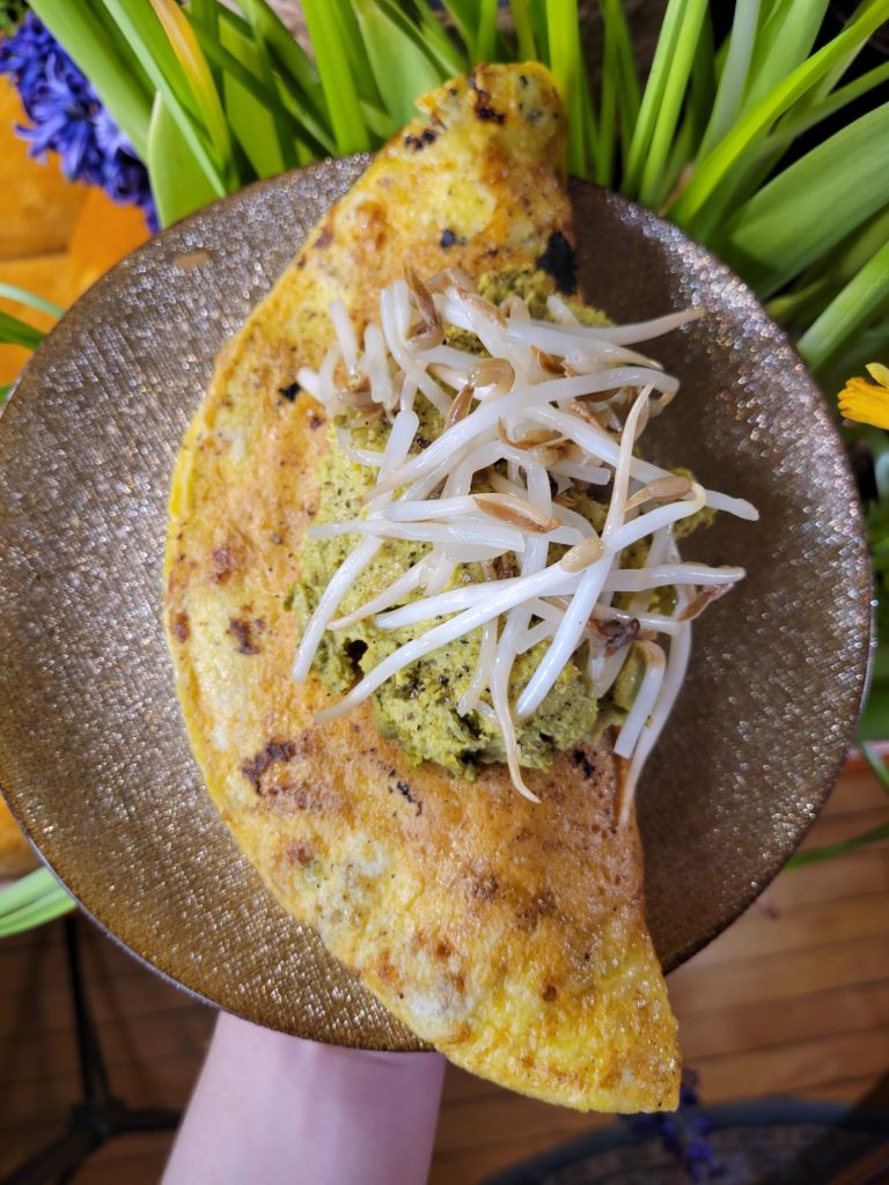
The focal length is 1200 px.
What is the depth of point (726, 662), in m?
0.319
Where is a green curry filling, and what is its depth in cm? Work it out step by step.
Position in the image: (452, 662)
Endpoints: (474, 777), (480, 282)
Span in pixels = sqrt((480 - 474)**2 + (777 - 282)**2) = 495 px
True span ~ 11.5 cm
Depth = focal length * true span / span in pixels = 1200 * 11.5 / 495 = 27.9 cm
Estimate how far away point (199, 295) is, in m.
0.321
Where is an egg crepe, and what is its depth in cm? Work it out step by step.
Position in the image: (344, 790)
Endpoints: (337, 207), (472, 1068)
Span in pixels = sqrt((472 - 337)**2 + (1068 - 207)**2) = 872 px
True span ~ 21.1 cm
Depth = focal length * true span / span in pixels = 1200 * 21.1 / 872 = 29.0 cm
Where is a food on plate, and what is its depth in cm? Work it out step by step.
Position in the image: (472, 549)
Endpoints: (423, 101), (486, 1075)
Span in pixels = sqrt((486 - 423)**2 + (1075 - 101)**2) = 976 px
True span ~ 23.1 cm
Depth = focal length * true span / span in pixels = 1200 * 23.1 / 976 = 28.4 cm
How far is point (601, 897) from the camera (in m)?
0.283
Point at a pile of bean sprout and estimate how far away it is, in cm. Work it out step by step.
Position in the image: (526, 501)
Endpoints: (406, 274), (630, 809)
Span in pixels = sqrt((630 - 406)**2 + (809 - 274)**2) = 580 px
True span ~ 13.3 cm
Depth = focal length * true span / span in pixels = 1200 * 13.3 / 580 = 27.5 cm
